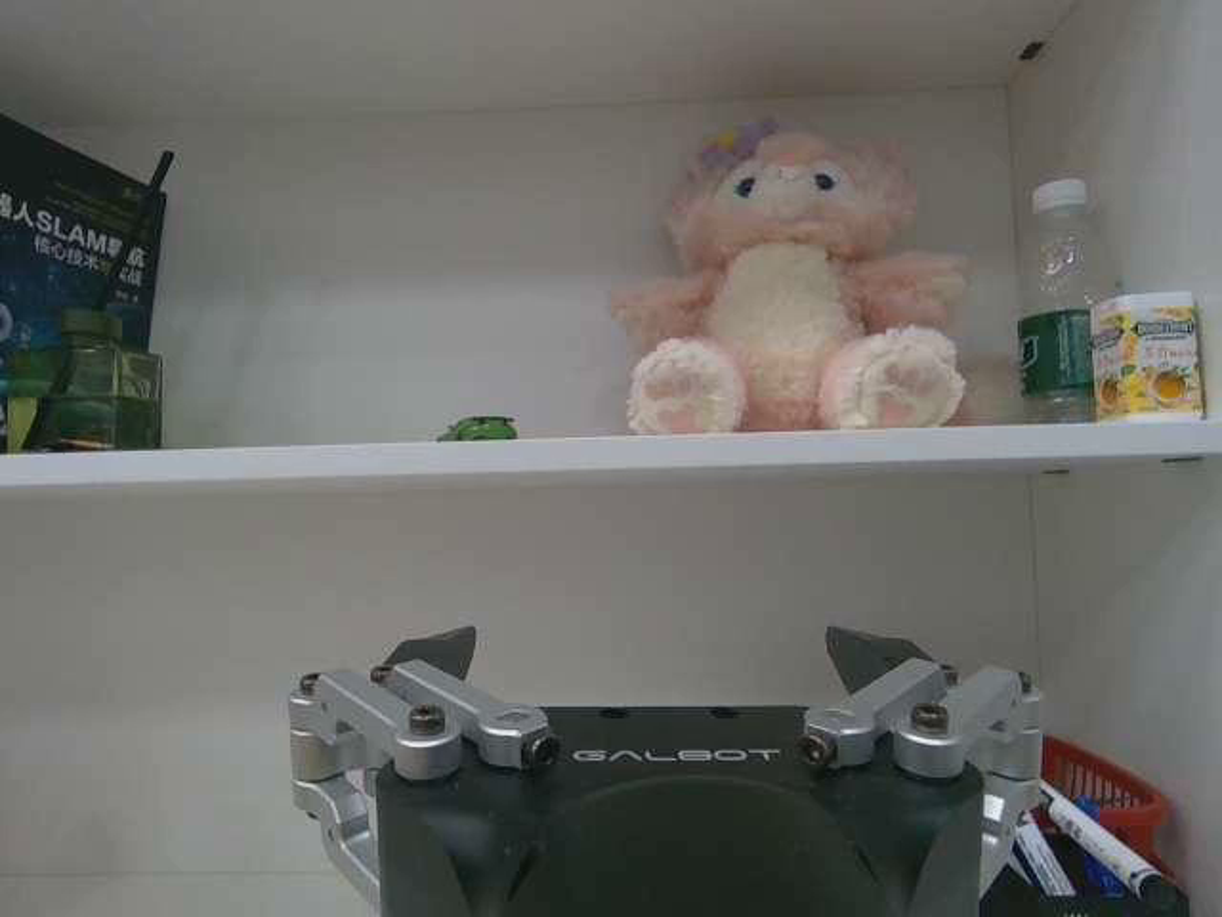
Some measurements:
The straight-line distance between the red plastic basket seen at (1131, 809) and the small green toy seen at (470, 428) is 19 inches.
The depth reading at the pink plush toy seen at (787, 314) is 20 inches.
